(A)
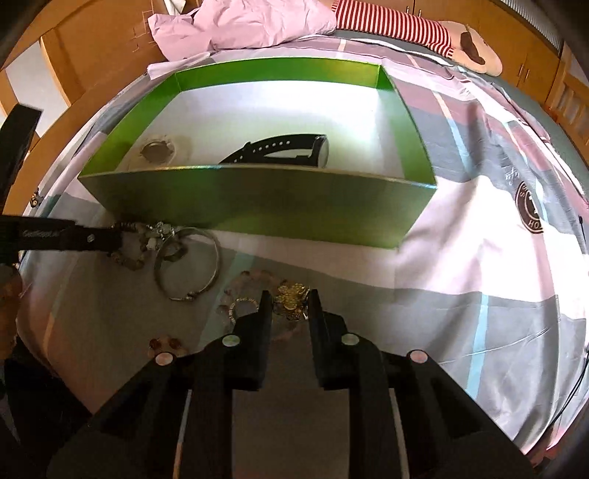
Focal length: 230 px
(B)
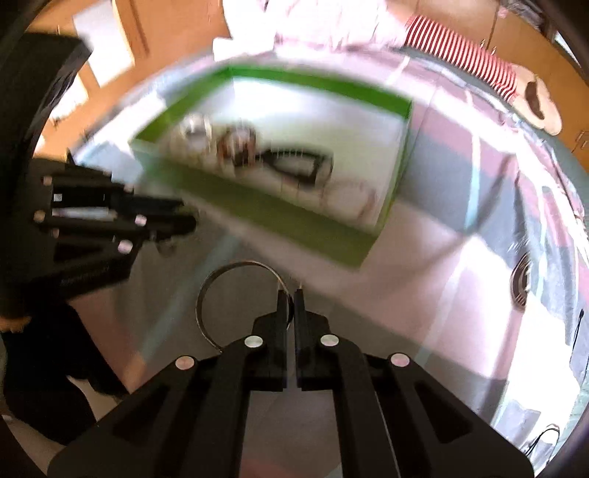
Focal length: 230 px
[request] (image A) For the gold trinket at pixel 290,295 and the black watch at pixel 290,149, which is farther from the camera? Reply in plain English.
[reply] Of the gold trinket at pixel 290,295 and the black watch at pixel 290,149, the one farther from the camera is the black watch.
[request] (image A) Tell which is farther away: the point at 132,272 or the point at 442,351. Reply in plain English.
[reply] Ranking the point at 132,272 and the point at 442,351 by depth, the farther comes out as the point at 132,272.
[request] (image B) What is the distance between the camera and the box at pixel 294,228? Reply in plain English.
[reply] The range from the camera to the box at pixel 294,228 is 7.3 in.
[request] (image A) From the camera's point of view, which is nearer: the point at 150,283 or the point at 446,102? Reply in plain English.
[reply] Between the point at 446,102 and the point at 150,283, the nearer to the camera turns out to be the point at 150,283.
